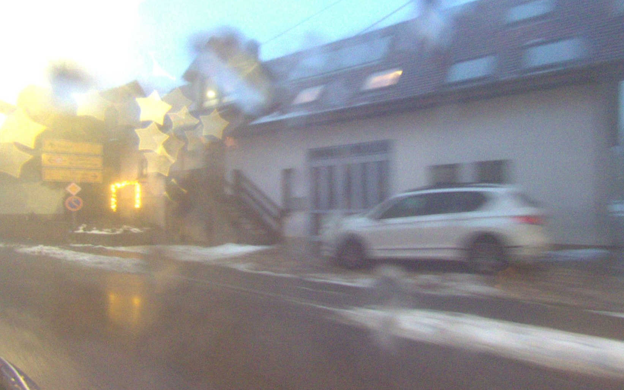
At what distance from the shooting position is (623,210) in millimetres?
7708

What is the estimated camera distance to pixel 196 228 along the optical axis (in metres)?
14.6

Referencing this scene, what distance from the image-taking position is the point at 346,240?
8.25m

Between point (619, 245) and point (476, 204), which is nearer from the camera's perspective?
point (476, 204)

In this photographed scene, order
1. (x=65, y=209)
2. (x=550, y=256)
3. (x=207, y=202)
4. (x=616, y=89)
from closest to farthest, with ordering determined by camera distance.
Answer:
1. (x=550, y=256)
2. (x=616, y=89)
3. (x=207, y=202)
4. (x=65, y=209)

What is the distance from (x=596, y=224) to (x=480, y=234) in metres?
3.20

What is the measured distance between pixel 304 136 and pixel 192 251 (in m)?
5.01

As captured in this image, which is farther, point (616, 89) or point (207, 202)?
point (207, 202)

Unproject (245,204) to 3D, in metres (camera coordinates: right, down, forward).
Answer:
(-2.02, 0.27, 11.58)

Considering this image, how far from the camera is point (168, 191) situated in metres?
13.8

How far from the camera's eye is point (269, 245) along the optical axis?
41.3ft

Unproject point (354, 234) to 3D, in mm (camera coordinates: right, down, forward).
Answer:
(926, 815, 8093)

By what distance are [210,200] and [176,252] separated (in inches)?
74.6

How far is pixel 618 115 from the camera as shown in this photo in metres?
7.73

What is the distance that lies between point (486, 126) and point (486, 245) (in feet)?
12.1

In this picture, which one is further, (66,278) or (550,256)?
(66,278)

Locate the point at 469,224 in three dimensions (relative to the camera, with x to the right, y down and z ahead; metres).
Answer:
(2.94, 0.53, 6.94)

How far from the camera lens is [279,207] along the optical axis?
1279 cm

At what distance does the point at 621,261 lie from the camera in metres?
7.57

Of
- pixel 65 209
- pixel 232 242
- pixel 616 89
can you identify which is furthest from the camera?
pixel 65 209

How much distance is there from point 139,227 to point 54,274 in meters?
6.99

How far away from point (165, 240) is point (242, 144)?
434 cm

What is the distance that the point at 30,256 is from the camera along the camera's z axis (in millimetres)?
13072
